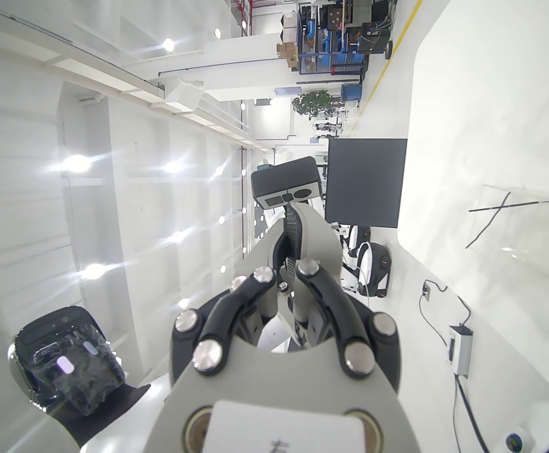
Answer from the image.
Prompt: Estimate the distance from the camera to the spot at (213, 211).
Options: 5.2 meters | 10.1 meters
Response: 5.2 meters

Prompt: quick q: the spot at (195, 64) farther from cam than the spot at (216, 381)?
Options: Yes | No
Response: Yes

Prompt: Could you estimate how far the spot at (219, 257) is from the camera?
Options: 10.6 meters | 20.4 meters | 5.5 meters
Response: 5.5 meters

Prompt: Is the spot at (260, 157) nearer to the camera than the spot at (76, 73), or the other way round?
Options: the spot at (260, 157) | the spot at (76, 73)
Response: the spot at (76, 73)

Prompt: I'd like to know the distance between the spot at (219, 257) and the spot at (213, 211).
Options: 2.8 meters | 1.9 meters | 0.9 meters | 1.3 meters
Response: 1.3 meters

Prompt: If you measured straight from the spot at (76, 73) to the spot at (166, 292) with a ruler, what would you get?
Options: 3.7 meters | 5.2 meters | 2.6 meters | 7.4 meters
Response: 3.7 meters

Prompt: How far from the camera would you say the spot at (166, 292) is?
Options: 8.1 meters | 3.9 meters | 1.9 meters | 16.7 meters
Response: 3.9 meters

